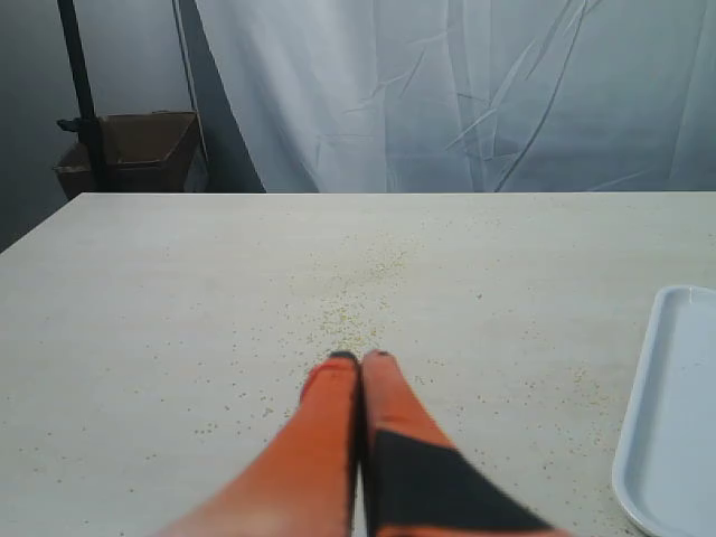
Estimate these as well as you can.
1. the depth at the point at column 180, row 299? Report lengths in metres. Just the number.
0.523
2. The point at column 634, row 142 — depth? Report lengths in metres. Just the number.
0.814
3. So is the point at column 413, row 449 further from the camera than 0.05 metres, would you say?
Yes
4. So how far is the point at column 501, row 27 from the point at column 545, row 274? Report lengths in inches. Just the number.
16.1
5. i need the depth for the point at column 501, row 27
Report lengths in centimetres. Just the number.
77.1
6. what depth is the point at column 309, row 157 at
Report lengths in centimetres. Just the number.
90.2
